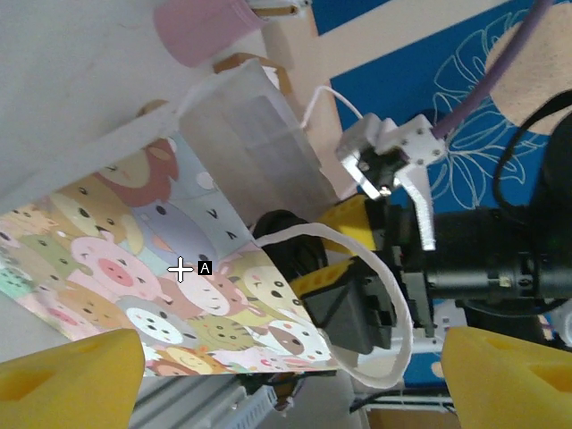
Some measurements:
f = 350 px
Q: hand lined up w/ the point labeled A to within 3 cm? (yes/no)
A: No.
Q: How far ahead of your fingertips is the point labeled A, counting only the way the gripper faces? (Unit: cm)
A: 10 cm.
